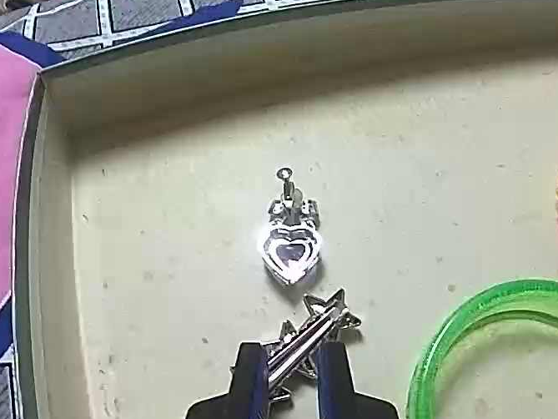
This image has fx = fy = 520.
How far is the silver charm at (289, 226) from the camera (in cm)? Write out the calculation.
Real span ~ 1.7 cm
Edges: (269, 221), (321, 236)
Span in the image = sqrt((321 - 269)**2 + (236 - 221)**2) = 54 px
Distance = focal length * real span / span in the image = 520 * 1.7 / 54 = 16.4 cm
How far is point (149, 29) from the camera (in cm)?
23.8
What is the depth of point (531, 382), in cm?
13.3
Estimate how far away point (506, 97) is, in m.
0.202
